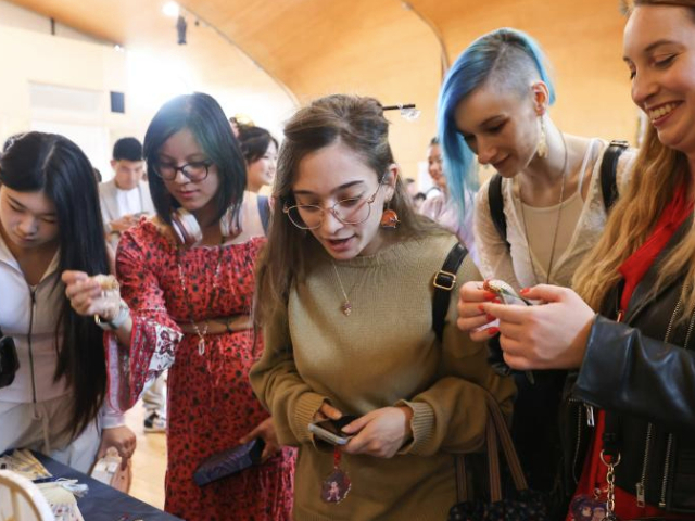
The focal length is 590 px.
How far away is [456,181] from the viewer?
1.75m

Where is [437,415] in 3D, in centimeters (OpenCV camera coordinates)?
(17, 29, 112)

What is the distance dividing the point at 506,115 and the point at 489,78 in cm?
10

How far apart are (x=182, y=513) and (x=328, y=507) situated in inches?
20.5

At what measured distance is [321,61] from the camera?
27.9ft

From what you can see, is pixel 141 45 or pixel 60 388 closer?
pixel 60 388

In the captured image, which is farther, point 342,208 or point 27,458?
point 27,458

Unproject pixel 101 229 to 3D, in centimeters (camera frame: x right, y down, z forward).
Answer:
(-69, -9, 162)

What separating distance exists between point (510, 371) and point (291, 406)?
0.44m

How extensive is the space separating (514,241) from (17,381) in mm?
1419

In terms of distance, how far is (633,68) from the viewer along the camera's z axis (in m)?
0.99

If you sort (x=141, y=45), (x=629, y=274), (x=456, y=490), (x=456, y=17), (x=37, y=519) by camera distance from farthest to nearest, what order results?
(x=141, y=45), (x=456, y=17), (x=456, y=490), (x=629, y=274), (x=37, y=519)

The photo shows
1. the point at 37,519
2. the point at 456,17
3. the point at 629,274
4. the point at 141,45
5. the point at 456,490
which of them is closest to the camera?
the point at 37,519

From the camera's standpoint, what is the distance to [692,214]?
0.94 meters

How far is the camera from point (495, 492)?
109cm

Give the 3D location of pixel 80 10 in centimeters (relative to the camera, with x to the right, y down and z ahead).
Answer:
(-391, -367, 848)

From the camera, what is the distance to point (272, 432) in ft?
5.01

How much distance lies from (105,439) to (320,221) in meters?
1.01

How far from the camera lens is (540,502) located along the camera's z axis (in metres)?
1.03

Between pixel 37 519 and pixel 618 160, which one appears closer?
pixel 37 519

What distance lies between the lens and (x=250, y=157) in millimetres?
3306

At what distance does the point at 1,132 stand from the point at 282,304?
27.9 ft

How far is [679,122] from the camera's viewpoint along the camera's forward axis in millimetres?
938
